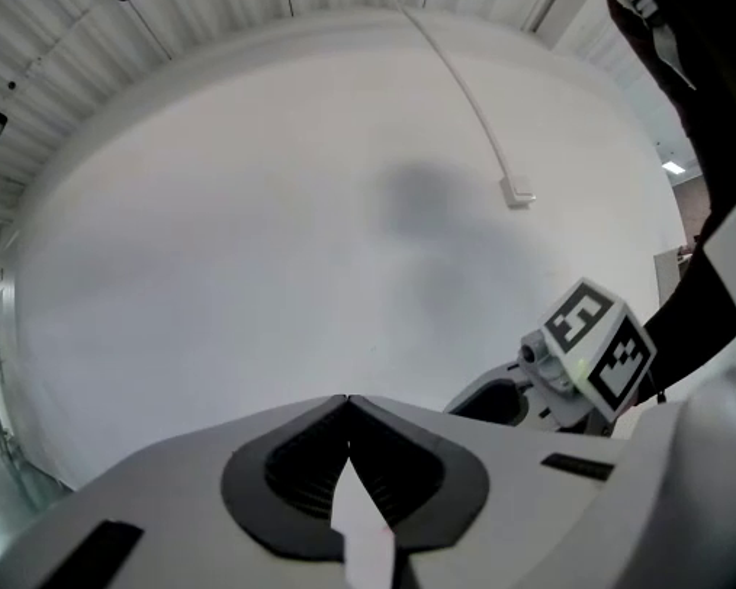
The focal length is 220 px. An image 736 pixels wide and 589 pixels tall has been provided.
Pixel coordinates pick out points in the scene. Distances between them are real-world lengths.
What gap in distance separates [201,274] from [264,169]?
0.356 meters

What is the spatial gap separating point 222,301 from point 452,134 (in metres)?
0.841

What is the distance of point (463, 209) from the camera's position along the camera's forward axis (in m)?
0.566

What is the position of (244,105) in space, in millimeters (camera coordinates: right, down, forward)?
(-411, -659, 539)

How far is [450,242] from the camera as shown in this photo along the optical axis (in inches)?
21.99

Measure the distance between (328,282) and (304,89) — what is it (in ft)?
2.217

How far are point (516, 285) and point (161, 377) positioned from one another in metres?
1.098

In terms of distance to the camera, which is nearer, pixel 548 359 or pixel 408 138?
pixel 548 359

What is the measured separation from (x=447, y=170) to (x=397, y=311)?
1.413 feet

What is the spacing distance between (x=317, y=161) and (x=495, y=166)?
1.785 ft

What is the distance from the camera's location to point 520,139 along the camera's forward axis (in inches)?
23.45

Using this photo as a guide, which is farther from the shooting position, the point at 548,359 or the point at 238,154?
the point at 238,154

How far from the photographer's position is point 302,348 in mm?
524

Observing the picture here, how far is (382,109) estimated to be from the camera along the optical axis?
56.6 cm

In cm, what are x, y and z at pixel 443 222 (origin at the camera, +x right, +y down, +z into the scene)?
(20.4, -19.1, 56.0)

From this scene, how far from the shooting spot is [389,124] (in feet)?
1.854

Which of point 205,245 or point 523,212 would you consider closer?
point 205,245

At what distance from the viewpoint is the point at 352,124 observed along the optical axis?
0.557 m

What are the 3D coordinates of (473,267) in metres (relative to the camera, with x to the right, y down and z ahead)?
(0.284, -0.071, 0.560)

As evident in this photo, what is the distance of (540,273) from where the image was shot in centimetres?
57.5

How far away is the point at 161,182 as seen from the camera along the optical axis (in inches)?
20.05
